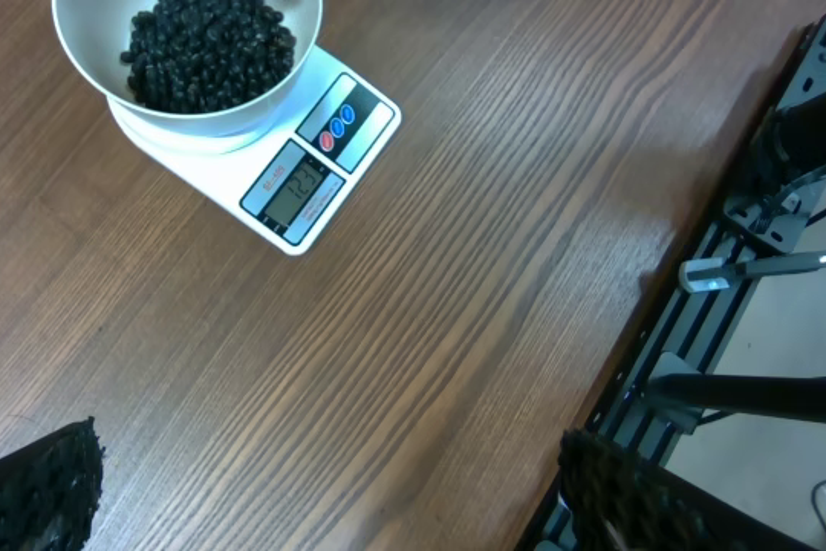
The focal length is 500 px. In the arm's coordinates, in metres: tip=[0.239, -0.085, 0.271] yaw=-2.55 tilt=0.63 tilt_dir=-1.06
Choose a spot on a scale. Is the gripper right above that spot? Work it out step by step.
Scale: at (282, 170)
Going straight down, the gripper lands at: (317, 384)
Gap right in the image ≈ -0.030 m
Gap up in the image ≈ 0.161 m
Image right, in the arm's axes = (cos(yaw), sin(yaw)) = (cos(-2.55), sin(-2.55)) = (-0.830, -0.558)
Image up, in the arm's axes = (-sin(yaw), cos(yaw)) = (0.558, -0.830)
Move = gap right · image right + gap up · image up = -0.030 · (-0.830, -0.558) + 0.161 · (0.558, -0.830) = (0.115, -0.117) m
Goal = tip + move = (0.239, -0.085) + (0.115, -0.117) = (0.354, -0.202) m
Distance to move = √(0.115² + (-0.117)²) = 0.164 m
Lined up (within 0.02 m)? 0.164 ≥ 0.02, so no
